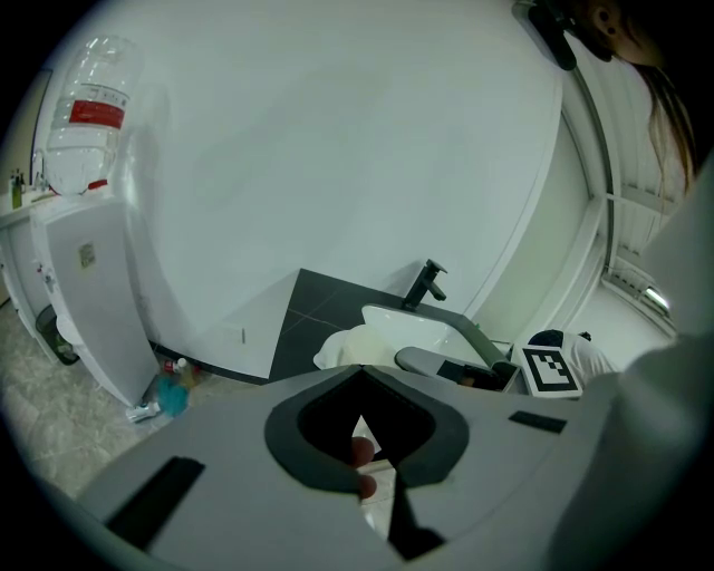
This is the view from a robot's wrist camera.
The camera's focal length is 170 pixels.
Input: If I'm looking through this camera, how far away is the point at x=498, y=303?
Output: roughly 107.3 cm
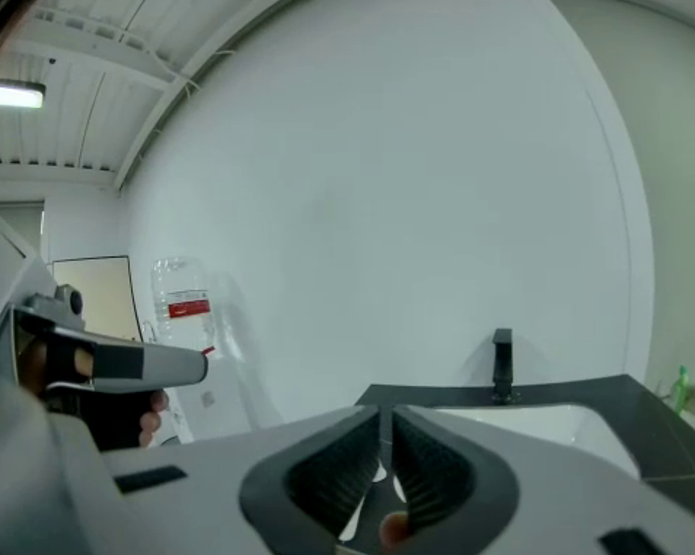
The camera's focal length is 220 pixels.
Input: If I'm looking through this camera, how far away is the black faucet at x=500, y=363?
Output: roughly 41.3 cm
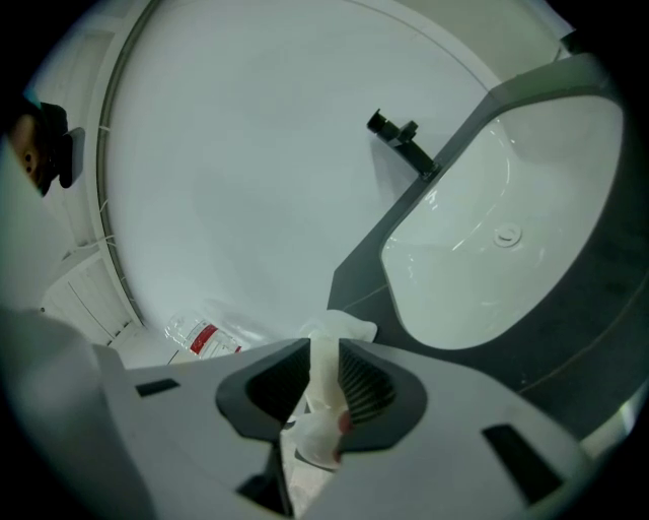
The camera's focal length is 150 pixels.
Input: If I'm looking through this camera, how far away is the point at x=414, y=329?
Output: roughly 13.8 cm
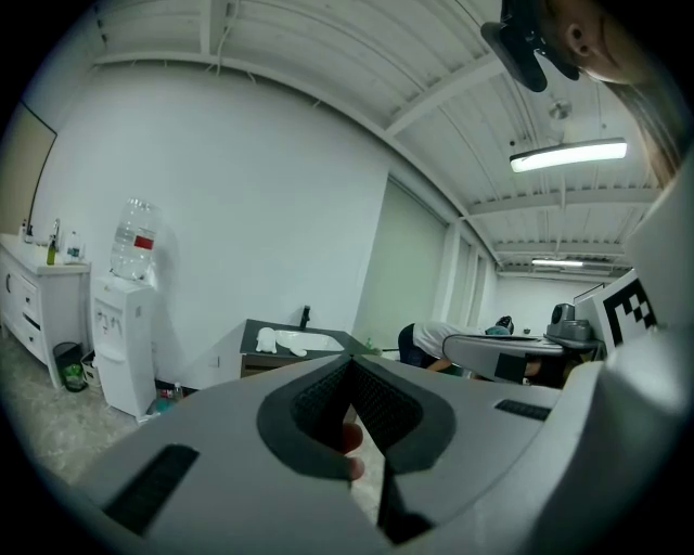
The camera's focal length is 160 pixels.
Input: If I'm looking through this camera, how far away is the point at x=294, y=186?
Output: roughly 109.0 cm
